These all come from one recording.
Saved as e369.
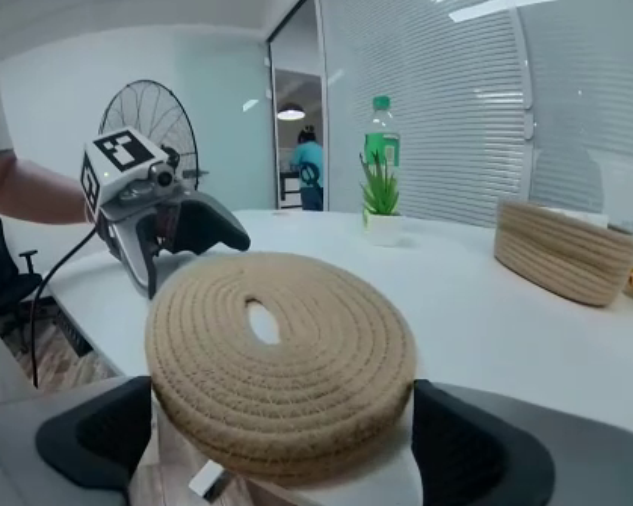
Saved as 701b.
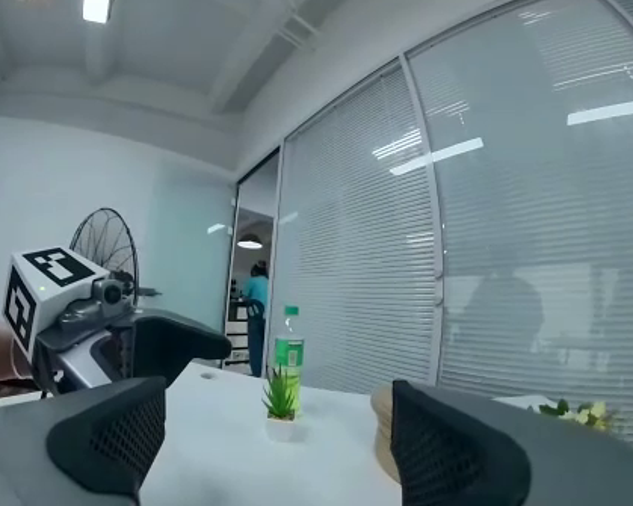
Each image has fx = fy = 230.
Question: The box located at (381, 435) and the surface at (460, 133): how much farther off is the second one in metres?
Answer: 0.520 meters.

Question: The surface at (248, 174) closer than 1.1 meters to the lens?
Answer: No.

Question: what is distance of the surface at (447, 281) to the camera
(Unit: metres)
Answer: 0.785 meters.

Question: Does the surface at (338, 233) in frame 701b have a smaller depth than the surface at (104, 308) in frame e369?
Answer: No.

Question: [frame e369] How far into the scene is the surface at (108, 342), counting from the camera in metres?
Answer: 0.120 meters.

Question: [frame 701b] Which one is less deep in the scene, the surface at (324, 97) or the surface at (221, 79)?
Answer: The surface at (324, 97).

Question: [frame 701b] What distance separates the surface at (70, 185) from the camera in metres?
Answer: 1.244 meters.

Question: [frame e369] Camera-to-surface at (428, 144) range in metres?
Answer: 0.883 meters.

